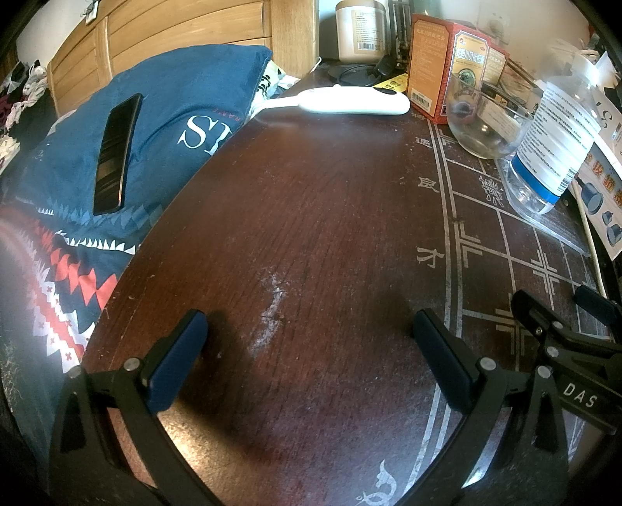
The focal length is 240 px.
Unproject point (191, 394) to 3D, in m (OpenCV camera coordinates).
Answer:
(-0.052, 0.065, 0.082)

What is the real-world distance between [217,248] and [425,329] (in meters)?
0.113

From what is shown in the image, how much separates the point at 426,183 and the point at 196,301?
0.171m

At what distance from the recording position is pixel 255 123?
0.211 meters

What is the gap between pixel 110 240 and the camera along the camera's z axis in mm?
167

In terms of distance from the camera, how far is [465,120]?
6.99 inches

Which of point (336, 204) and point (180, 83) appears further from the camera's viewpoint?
point (180, 83)

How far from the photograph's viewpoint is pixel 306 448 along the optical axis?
70 mm

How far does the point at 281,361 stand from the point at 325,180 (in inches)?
4.57

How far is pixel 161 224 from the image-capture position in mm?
138

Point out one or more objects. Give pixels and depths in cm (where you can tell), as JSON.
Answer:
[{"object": "dark wooden table", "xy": [319, 218], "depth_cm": 13.8}, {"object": "black phone", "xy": [115, 154], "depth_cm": 19.5}, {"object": "glass bowl", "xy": [482, 125]}, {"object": "dark blue cloth", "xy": [167, 129], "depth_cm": 21.1}, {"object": "red box", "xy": [447, 66], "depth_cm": 15.9}]

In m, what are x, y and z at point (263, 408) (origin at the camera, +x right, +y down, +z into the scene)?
(-0.018, 0.066, 0.081)

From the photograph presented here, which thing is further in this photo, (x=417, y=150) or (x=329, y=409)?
(x=417, y=150)

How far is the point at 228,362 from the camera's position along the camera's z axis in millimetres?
92

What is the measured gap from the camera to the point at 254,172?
0.537ft

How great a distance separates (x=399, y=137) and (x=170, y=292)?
0.728 feet

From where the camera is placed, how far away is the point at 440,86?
18.1 cm

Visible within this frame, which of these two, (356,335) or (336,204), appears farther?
(336,204)
